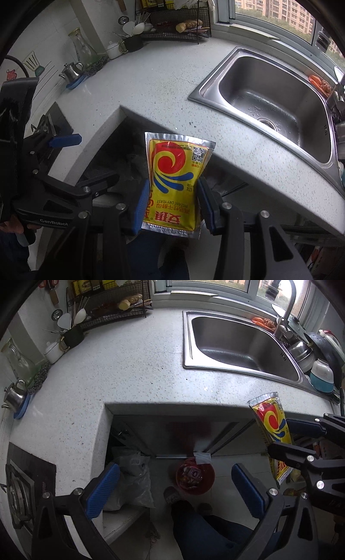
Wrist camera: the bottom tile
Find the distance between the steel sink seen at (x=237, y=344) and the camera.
roughly 48.7 centimetres
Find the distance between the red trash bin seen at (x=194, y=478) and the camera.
roughly 78.7 centimetres
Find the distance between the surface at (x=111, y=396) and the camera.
roughly 22.6 centimetres
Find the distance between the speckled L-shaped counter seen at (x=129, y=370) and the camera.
roughly 25.2 centimetres
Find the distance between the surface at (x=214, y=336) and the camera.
roughly 46.9 centimetres
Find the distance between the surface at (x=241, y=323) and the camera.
roughly 38.9 centimetres
